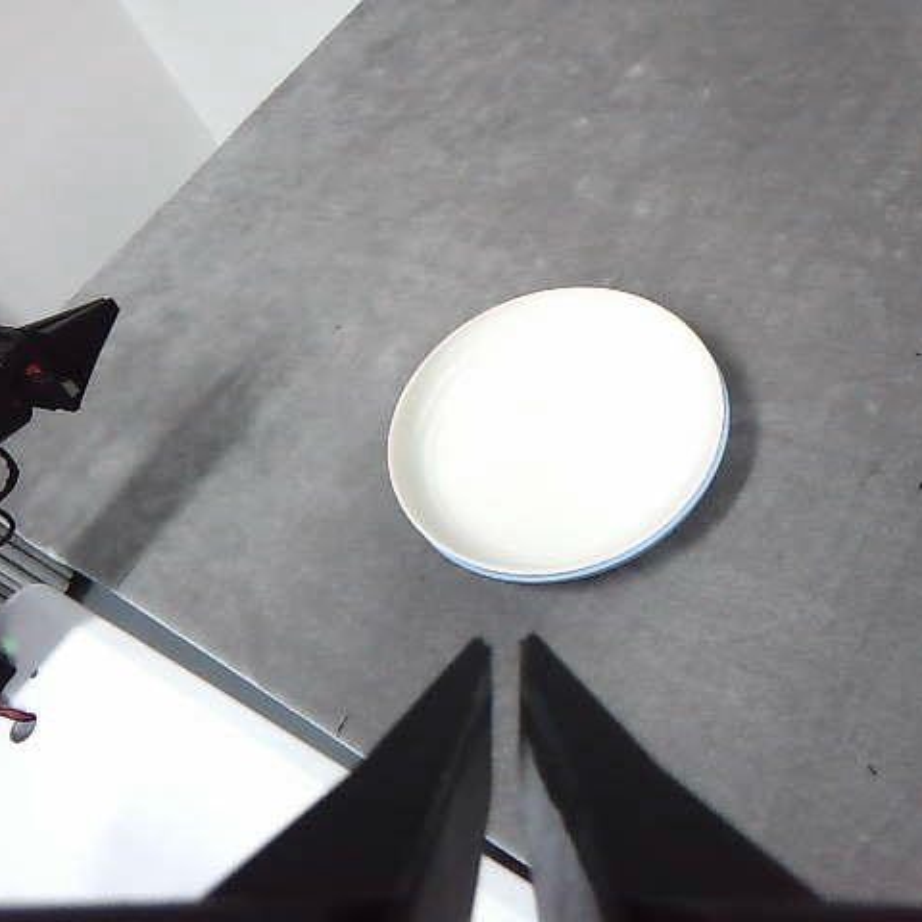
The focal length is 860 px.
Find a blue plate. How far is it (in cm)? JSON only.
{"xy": [675, 515], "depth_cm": 44.9}
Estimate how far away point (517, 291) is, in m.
0.63
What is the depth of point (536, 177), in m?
0.70
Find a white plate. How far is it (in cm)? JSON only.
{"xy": [558, 429], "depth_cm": 52.9}
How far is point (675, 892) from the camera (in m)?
0.07
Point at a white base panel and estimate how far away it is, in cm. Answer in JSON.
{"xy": [85, 771], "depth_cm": 51.4}
